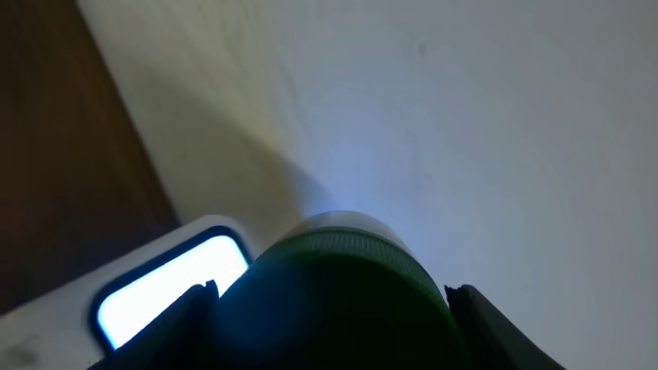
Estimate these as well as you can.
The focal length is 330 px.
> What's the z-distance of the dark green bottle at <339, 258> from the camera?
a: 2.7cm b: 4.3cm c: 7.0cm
c: 7.0cm
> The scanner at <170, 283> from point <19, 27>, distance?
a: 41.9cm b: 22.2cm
b: 22.2cm
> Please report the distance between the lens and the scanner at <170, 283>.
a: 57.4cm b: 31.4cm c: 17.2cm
c: 17.2cm
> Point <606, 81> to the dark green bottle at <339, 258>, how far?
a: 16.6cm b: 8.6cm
a: 16.6cm
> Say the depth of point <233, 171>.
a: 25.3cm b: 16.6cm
a: 25.3cm
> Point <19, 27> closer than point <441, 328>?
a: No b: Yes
a: No
